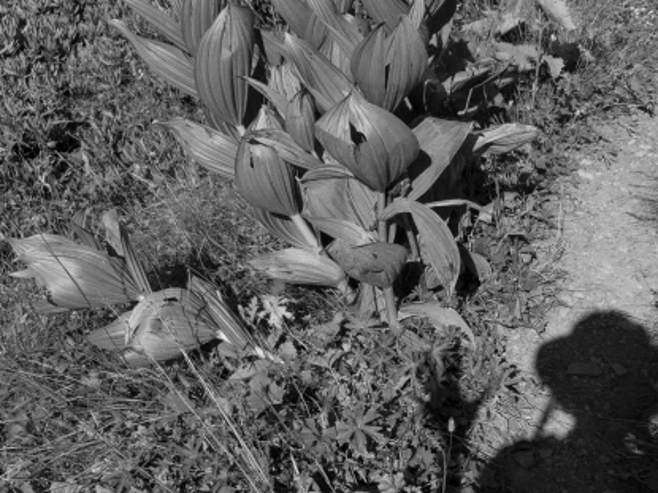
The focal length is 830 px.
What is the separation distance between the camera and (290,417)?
121 inches

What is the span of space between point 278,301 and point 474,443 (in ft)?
3.22

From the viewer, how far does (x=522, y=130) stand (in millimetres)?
3206

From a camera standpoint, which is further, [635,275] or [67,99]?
[67,99]

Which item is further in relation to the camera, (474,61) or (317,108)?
(474,61)

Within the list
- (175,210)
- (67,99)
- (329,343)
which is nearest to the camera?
(329,343)

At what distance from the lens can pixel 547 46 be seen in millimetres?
4759

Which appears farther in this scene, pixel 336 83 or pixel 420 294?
pixel 420 294

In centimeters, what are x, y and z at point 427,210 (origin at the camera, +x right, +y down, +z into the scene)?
(35, -13, 295)

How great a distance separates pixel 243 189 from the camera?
3.02m

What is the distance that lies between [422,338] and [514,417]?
1.60 feet

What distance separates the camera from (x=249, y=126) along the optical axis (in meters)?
3.21

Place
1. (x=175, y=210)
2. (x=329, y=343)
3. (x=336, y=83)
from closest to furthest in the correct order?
(x=336, y=83) < (x=329, y=343) < (x=175, y=210)

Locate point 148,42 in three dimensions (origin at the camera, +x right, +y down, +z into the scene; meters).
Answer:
(-0.65, -0.74, 3.12)

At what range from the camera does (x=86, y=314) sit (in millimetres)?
3686

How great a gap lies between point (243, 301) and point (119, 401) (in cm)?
69

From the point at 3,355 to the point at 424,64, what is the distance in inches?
84.9

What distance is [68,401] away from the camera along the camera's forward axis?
3.36 m

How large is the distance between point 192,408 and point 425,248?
1003 mm

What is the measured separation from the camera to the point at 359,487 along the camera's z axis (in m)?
2.88

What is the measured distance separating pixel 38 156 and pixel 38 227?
2.44 feet

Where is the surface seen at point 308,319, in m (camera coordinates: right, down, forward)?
(-0.09, 0.32, 3.56)

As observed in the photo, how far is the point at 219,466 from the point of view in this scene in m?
2.95
